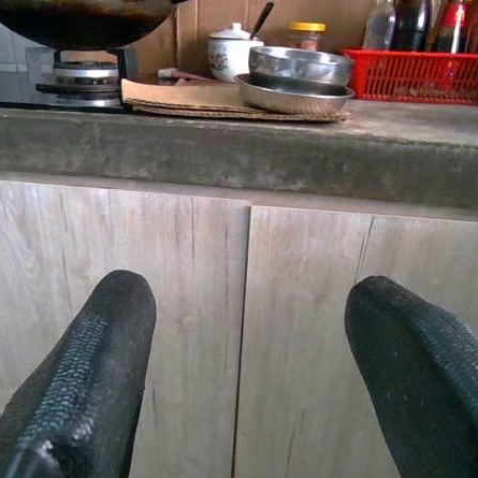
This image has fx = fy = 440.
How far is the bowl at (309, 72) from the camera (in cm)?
57.1
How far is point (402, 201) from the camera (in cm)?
51.5
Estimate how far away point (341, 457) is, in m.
0.725
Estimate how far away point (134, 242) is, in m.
0.602
